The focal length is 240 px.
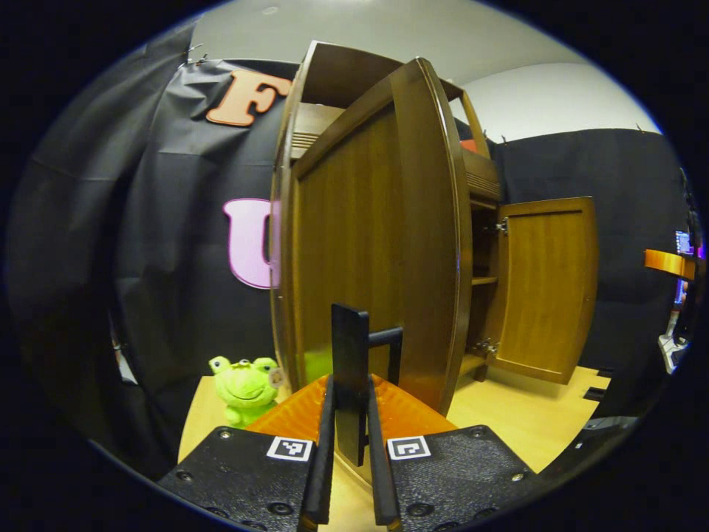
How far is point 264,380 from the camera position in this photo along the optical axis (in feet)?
1.260

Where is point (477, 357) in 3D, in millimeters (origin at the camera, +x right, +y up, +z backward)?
(377, -312, -600)

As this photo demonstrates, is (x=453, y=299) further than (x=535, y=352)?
No

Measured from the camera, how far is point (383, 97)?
0.135 m

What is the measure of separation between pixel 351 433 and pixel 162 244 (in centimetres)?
63.0

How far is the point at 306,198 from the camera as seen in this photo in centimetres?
29.1

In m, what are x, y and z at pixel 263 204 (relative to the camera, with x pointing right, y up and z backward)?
(-0.276, 0.215, -0.659)

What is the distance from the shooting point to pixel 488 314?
22.46 inches

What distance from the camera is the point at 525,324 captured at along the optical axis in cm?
45.5

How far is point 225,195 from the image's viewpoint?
600 millimetres

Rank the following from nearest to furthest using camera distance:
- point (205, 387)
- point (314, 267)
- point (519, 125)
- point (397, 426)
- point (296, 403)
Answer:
point (397, 426) → point (296, 403) → point (314, 267) → point (205, 387) → point (519, 125)

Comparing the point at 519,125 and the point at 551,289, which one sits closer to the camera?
the point at 551,289

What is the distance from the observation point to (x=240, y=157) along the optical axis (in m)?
0.608

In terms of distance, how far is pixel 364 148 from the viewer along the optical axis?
0.174 metres

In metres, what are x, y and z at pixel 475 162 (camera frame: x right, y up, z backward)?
(0.312, 0.303, -0.493)

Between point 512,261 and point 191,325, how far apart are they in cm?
88.9

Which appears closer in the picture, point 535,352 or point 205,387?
point 535,352

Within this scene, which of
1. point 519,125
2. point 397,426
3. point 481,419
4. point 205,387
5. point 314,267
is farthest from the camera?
point 519,125

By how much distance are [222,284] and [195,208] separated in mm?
264

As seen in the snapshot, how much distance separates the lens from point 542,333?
40.7cm

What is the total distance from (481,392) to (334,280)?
2.090 feet

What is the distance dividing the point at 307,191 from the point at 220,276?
1.573 ft

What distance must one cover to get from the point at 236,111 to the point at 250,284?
665 mm
